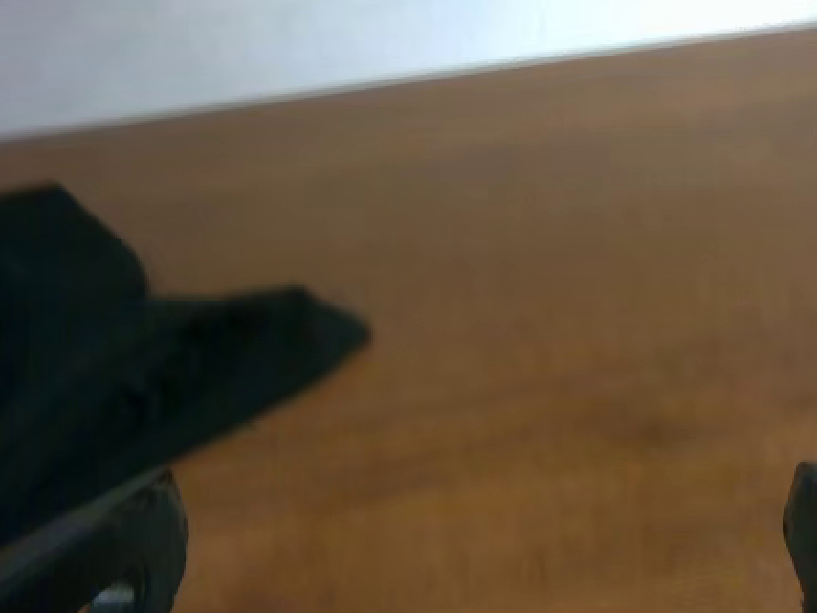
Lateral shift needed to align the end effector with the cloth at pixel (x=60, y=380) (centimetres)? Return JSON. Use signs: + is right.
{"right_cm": -19.1}

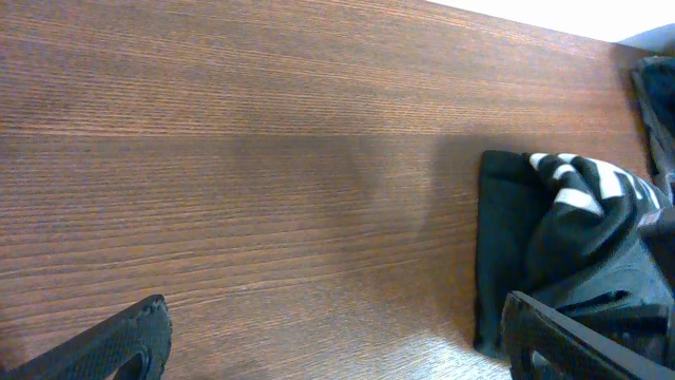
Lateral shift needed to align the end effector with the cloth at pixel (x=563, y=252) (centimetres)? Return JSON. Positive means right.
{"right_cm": 17.0}

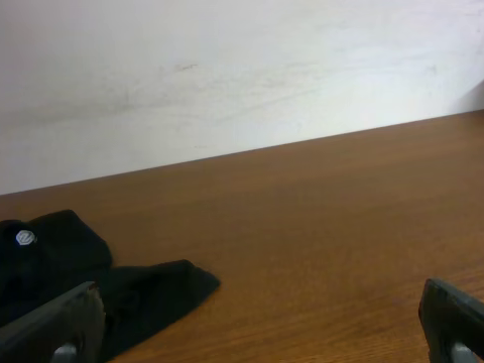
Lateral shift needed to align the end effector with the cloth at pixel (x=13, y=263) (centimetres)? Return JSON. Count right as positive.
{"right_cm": -25.1}

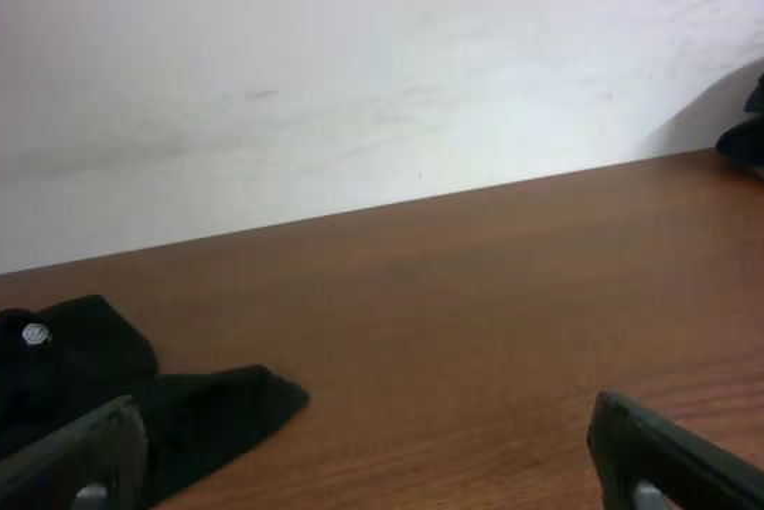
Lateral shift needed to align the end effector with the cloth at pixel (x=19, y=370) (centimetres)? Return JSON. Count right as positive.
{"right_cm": -25.0}

